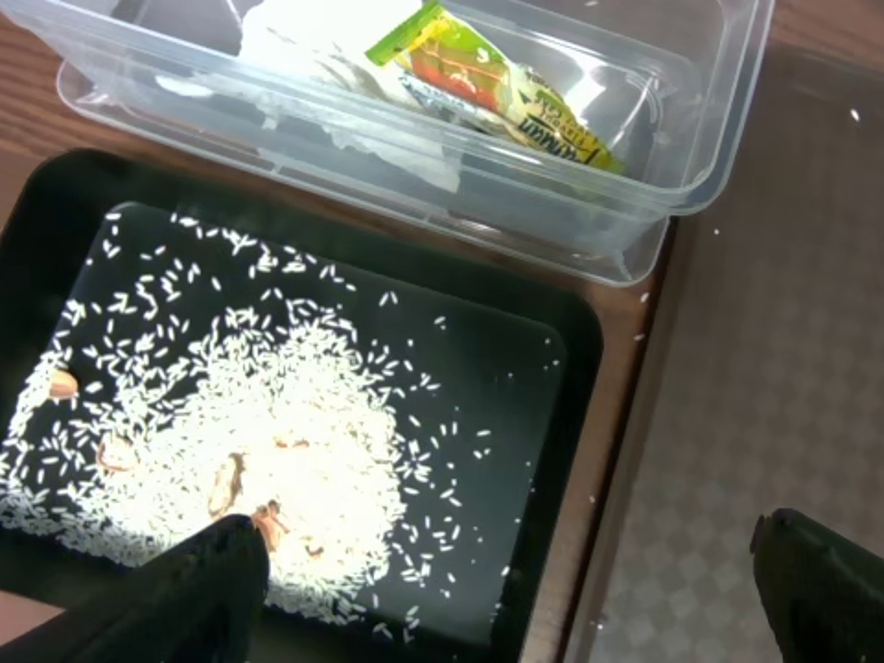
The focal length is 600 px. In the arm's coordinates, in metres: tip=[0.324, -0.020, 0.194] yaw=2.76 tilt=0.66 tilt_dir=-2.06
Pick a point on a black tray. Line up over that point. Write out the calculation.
Black tray: at (520, 328)
Where the gripper would land: (468, 483)
Gap right in the image ≈ 0.025 m
Gap up in the image ≈ 0.078 m
Image right, in the arm's axes = (cos(yaw), sin(yaw)) = (cos(2.76), sin(2.76)) = (-0.928, 0.372)
Image up, in the arm's axes = (-sin(yaw), cos(yaw)) = (-0.372, -0.928)
Move = gap right × image right + gap up × image up = 0.025 × (-0.928, 0.372) + 0.078 × (-0.372, -0.928) = (-0.052, -0.063) m
New position = tip + move = (0.324, -0.020) + (-0.052, -0.063) = (0.272, -0.083) m
Length of the move = √((-0.052)² + (-0.063)²) = 0.082 m
Lined up already (within 0.02 m)? 0.082 ≥ 0.02, so no
